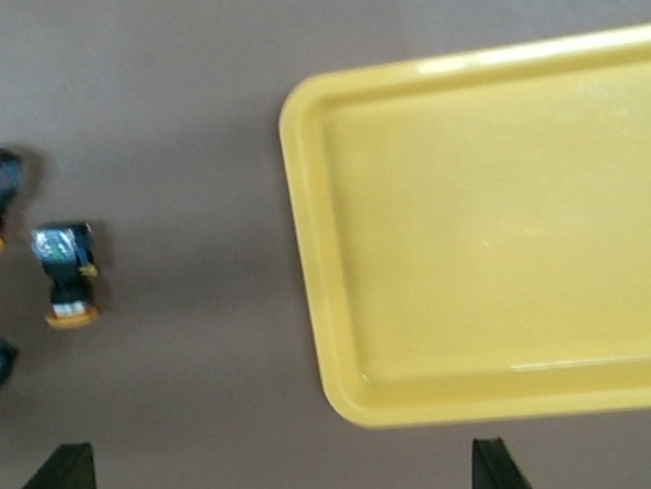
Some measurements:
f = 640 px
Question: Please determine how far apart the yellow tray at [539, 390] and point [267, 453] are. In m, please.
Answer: 0.228 m

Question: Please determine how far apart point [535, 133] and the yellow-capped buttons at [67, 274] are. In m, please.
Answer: 0.365 m

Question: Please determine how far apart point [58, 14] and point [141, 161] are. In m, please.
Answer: 0.124 m

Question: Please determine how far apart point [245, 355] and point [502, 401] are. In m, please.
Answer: 0.202 m

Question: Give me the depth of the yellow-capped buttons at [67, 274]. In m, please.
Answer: 0.496 m

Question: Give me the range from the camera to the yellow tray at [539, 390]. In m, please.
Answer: 0.475 m

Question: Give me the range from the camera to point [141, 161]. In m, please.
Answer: 0.492 m

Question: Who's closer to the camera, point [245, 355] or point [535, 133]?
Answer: point [535, 133]

